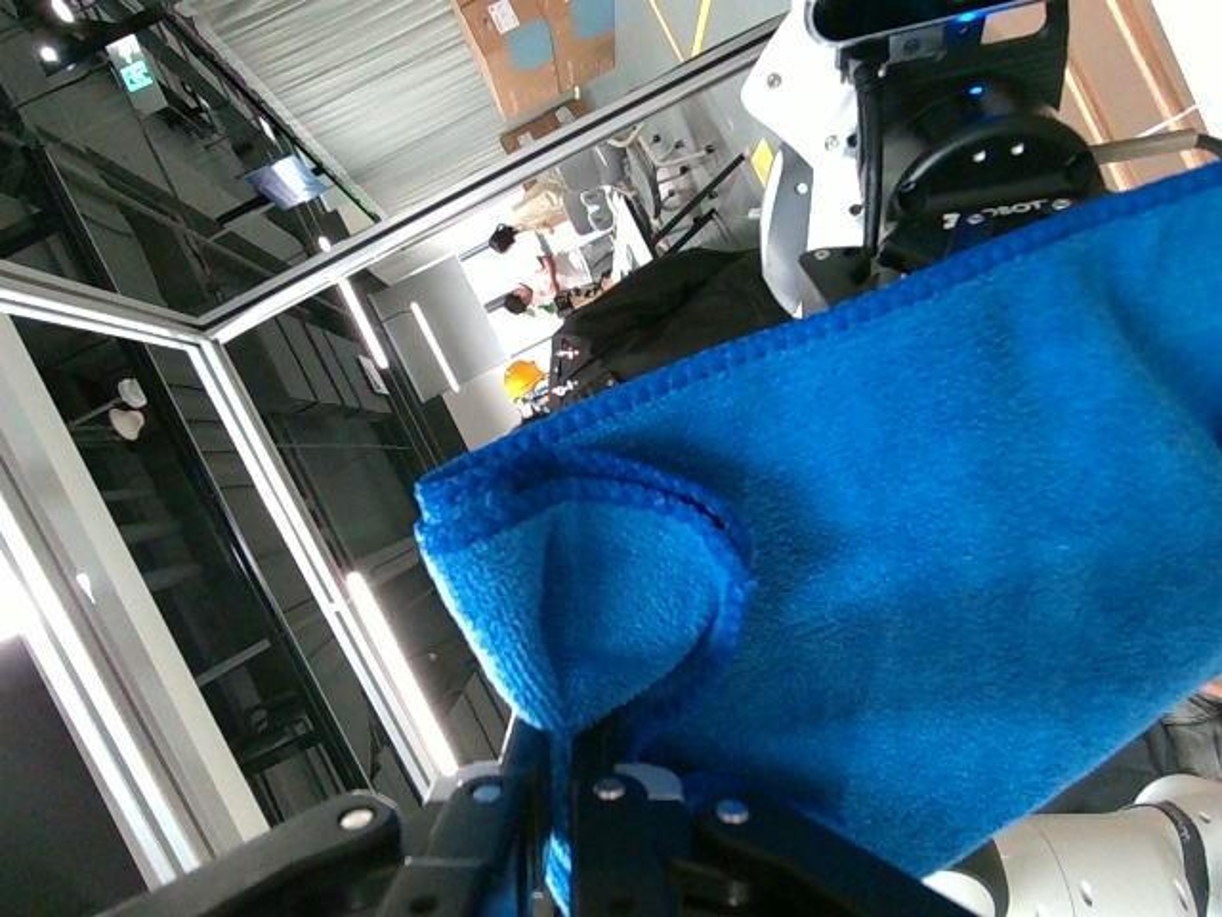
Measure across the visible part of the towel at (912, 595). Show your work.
Real size ≈ 12.4 cm
Edges: (806, 320), (1002, 826)
Size in the image = √((1002 - 806)² + (826 - 320)²) = 543 px
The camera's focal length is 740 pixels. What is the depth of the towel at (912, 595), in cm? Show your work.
Distance from the camera = focal length × real size / size in the image = 740 × 12.4 / 543 = 16.9 cm
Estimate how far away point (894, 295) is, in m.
0.19
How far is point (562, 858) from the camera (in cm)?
12.3
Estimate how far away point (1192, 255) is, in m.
0.16
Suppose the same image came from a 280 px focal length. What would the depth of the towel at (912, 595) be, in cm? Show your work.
Distance from the camera = focal length × real size / size in the image = 280 × 12.4 / 543 = 6.4 cm
